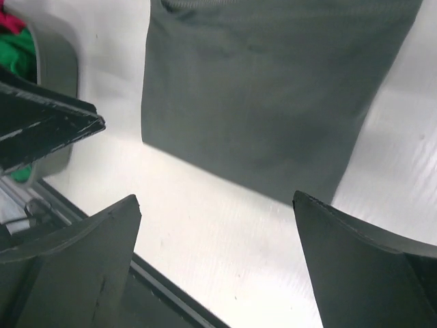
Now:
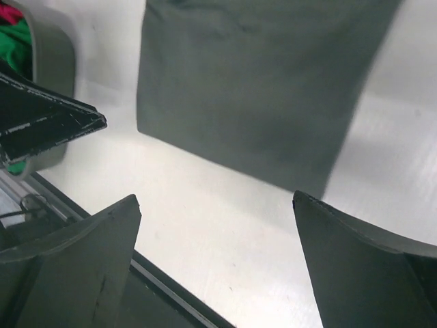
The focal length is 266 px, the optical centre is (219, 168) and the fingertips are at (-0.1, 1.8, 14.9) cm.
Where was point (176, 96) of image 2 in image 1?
[180, 108]
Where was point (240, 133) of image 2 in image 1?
[245, 147]
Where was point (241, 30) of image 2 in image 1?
[247, 49]
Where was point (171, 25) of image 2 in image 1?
[176, 40]
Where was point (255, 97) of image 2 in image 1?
[261, 113]
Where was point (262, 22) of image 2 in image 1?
[269, 42]
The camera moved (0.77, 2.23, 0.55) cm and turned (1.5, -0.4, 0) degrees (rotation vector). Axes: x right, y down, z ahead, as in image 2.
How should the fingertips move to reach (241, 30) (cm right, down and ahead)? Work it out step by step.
Same point in image 1: (247, 49)
Lens distortion: small
With the camera's turn undone = (247, 49) rotated by (-1.5, 0.4, 0) degrees = (249, 57)
Parallax in y = 57 - 30 = 27 px
Pixels from centre = 57 - 168 = -111 px
Depth = (focal length · move down - pixels from centre · move ahead) / parallax = (266 · 2.23 - (-111) · 0.55) / 27 = (593.18 - (-61.05)) / 27 = 654.23 / 27 = 24.2 cm
Right of the camera ≈ 2.1 cm
Down from the camera ≈ -12.7 cm
From the fingertips = (right, down, depth) - fingertips = (2.1, -12.7, 24.2) - (-0.1, 1.8, 14.9) = (2.2, -14.5, 9.3) cm
Between the fingers? no
